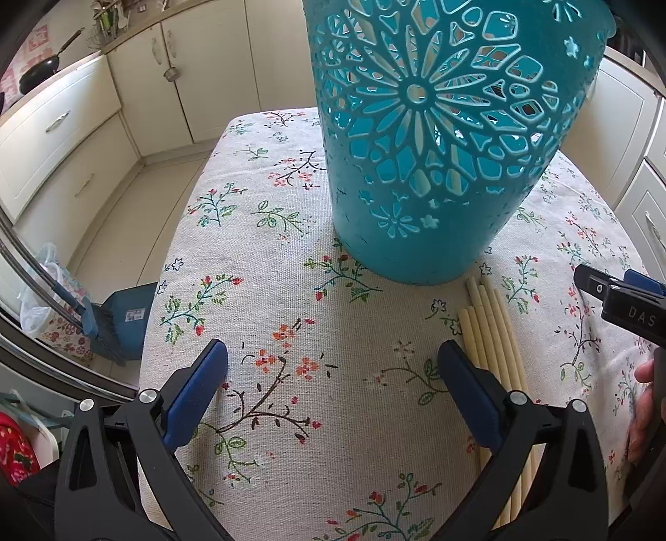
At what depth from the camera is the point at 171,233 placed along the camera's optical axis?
0.764m

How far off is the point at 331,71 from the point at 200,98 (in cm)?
113.8

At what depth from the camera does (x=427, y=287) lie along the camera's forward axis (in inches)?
5.35

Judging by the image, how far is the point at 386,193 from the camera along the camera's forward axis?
0.092 metres

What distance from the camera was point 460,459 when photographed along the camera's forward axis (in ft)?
0.269

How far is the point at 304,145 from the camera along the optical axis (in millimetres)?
216

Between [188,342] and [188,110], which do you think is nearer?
[188,342]

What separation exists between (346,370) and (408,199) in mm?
78

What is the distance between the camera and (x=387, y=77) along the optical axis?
55 mm

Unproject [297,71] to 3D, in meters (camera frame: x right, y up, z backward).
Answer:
(-0.130, 0.760, -0.747)

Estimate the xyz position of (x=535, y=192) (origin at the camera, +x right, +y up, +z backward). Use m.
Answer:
(0.205, 0.080, -0.188)

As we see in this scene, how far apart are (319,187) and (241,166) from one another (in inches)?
3.04

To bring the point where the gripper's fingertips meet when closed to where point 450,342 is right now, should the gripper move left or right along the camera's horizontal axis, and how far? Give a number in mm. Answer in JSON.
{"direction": "right", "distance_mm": 53}

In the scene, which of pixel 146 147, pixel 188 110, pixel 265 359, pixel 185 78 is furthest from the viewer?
pixel 146 147

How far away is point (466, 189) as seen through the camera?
0.246ft

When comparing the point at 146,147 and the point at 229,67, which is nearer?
the point at 229,67

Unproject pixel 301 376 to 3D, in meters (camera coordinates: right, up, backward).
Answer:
(-0.014, -0.048, -0.109)

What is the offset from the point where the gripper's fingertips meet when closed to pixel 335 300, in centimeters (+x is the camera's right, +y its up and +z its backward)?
(0.2, 2.0, -0.1)

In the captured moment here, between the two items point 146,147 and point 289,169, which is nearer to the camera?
point 289,169

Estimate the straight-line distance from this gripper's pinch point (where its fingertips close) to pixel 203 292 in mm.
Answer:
76

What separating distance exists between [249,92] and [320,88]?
3.390 ft

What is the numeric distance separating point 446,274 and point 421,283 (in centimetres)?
1.5

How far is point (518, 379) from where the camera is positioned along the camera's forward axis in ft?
0.318

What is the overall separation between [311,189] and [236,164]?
8.0 cm

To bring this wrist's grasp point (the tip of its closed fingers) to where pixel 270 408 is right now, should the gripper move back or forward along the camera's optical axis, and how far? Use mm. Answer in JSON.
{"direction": "back", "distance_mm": 31}

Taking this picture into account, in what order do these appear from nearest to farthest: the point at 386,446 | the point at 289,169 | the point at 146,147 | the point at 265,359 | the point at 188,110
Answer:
the point at 386,446, the point at 265,359, the point at 289,169, the point at 188,110, the point at 146,147

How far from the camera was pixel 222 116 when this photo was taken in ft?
2.925
